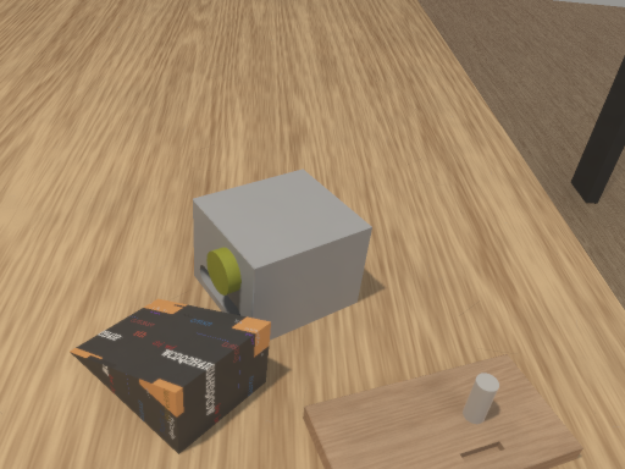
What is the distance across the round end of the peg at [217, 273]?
0.9 inches.
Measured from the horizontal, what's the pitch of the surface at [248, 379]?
90°.
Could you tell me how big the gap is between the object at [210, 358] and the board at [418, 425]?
1.1 inches.
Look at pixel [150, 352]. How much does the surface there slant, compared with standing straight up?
63°.
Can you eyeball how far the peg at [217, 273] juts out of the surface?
0.3 inches.
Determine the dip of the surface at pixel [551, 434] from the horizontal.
0°.
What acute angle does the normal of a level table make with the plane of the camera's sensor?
37°.
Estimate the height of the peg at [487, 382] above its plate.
0.9 inches.
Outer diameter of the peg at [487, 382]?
0.4 inches.
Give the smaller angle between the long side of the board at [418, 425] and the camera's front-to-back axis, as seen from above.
64°.
